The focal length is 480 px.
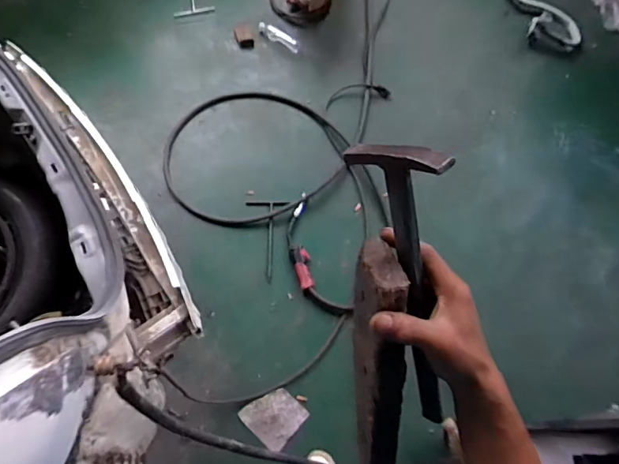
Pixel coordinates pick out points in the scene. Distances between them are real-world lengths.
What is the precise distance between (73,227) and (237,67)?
1.310m

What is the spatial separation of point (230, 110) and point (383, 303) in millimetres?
1561

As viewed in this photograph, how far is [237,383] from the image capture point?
4.873 feet

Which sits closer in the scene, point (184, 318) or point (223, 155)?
point (184, 318)

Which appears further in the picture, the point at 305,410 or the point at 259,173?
the point at 259,173

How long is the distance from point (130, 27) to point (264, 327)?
5.028ft

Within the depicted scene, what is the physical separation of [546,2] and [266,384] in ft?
6.335

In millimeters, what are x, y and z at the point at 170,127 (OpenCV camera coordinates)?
(-543, -408, 1827)

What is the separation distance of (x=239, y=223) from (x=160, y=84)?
752 mm

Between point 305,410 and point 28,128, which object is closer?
point 28,128

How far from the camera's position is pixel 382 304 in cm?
41.1

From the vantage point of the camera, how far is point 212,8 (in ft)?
6.706

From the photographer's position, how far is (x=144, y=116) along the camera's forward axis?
186.3 centimetres

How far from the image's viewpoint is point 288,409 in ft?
4.777

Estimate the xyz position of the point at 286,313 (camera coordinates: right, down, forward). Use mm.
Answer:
(-74, 264, 1543)

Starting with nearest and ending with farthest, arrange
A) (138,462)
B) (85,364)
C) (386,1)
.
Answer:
(85,364) < (138,462) < (386,1)

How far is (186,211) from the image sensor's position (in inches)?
67.34

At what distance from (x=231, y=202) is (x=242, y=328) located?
17.92 inches

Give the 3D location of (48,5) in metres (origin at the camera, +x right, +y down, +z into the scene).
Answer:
(-1.204, -1.045, 2.119)

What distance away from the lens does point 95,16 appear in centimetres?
214.2

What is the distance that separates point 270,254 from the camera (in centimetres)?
164.6

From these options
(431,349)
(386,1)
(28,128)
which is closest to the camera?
(431,349)

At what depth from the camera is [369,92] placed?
6.289 ft
